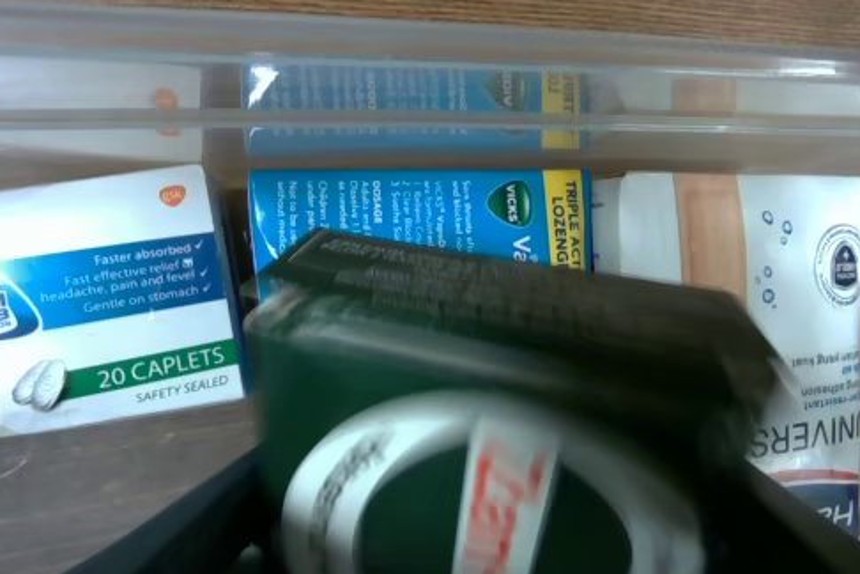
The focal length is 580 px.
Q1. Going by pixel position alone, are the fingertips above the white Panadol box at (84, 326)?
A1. No.

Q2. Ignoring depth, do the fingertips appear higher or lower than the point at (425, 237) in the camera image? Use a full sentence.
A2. The fingertips are lower in the camera image.

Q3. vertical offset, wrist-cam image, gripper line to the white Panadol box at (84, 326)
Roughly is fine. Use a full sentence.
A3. The gripper's vertical error to the white Panadol box at (84, 326), expressed in its own frame, is 12 millimeters up.

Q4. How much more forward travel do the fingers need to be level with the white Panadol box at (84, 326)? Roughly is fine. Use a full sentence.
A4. Depth-wise, along the approach, the white Panadol box at (84, 326) lies in front of the fingers by 22 millimeters.

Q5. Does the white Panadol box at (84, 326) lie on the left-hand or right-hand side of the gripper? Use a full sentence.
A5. With respect to the fingers, the white Panadol box at (84, 326) is located on the left.

